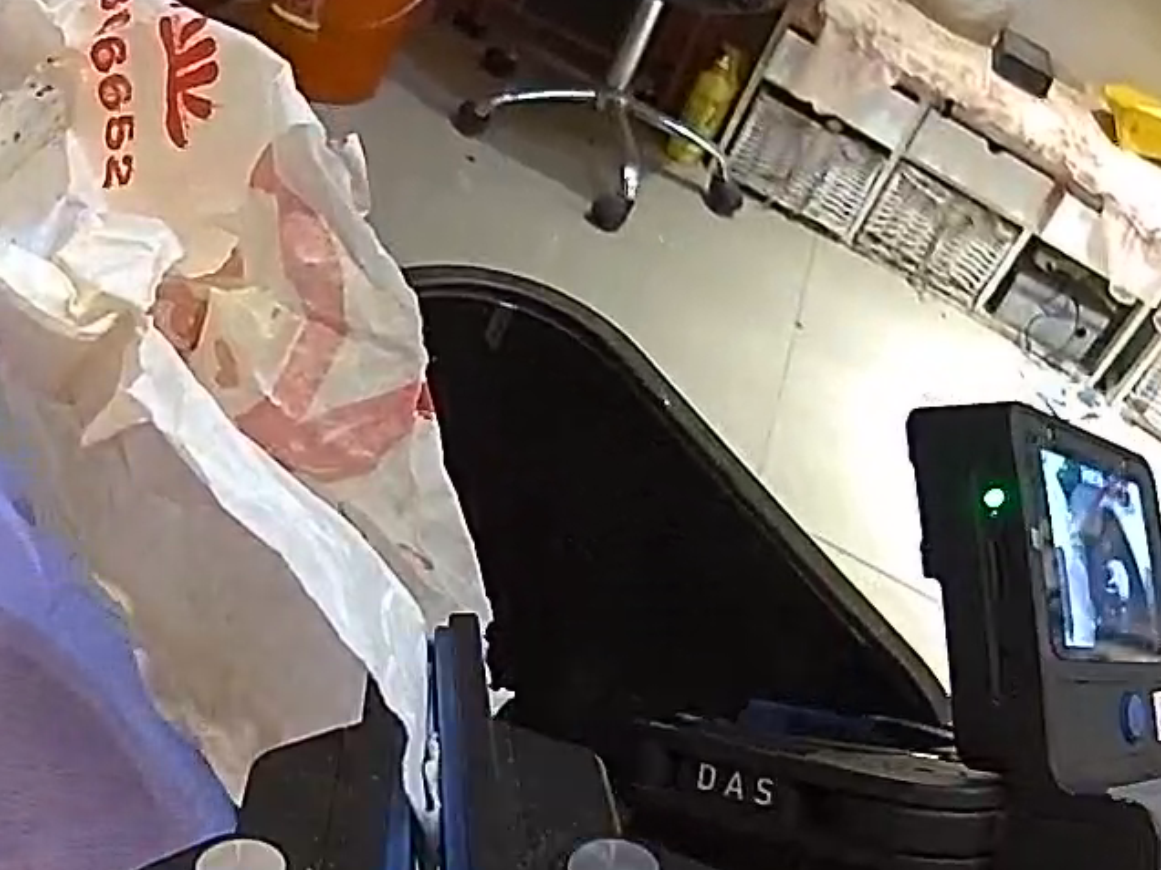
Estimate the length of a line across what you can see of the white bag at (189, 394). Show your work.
True span ≈ 5.3 cm
Endpoints: (21, 459), (416, 307)
Span in pixels = √((416 − 21)² + (459 − 307)²) = 423 px
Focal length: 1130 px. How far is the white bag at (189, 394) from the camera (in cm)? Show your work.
Depth = focal length × true span ÷ span in pixels = 1130 × 5.3 ÷ 423 = 14.2 cm
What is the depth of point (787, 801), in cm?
18.9
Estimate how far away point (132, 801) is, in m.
0.204
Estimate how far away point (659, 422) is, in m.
0.410
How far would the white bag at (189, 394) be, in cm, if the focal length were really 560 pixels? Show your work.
Depth = focal length × true span ÷ span in pixels = 560 × 5.3 ÷ 423 = 7.0 cm
